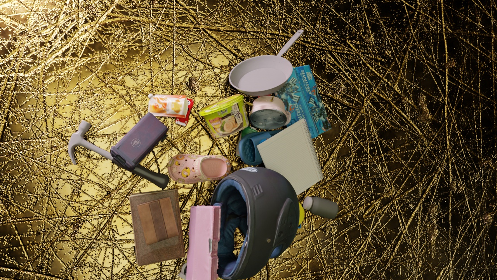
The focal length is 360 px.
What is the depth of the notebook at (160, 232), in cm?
108.1
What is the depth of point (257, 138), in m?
1.09
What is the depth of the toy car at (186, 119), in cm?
111.8
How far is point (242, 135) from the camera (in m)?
1.12
